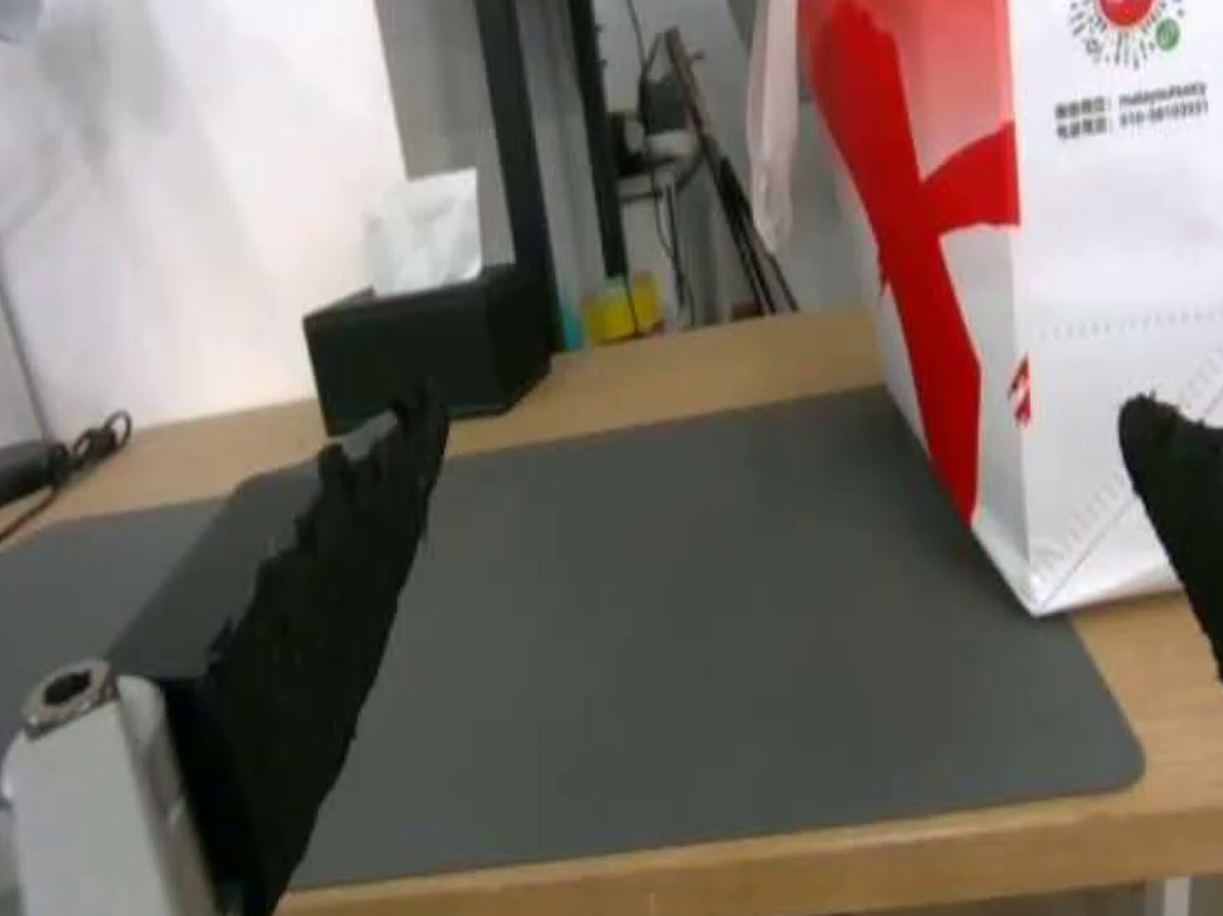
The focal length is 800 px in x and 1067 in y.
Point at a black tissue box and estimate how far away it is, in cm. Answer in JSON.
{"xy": [463, 338], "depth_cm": 75.6}
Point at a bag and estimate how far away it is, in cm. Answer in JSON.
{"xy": [1161, 79], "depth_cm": 31.4}
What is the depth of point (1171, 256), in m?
0.32
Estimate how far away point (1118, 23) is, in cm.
31.3
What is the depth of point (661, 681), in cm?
38.0
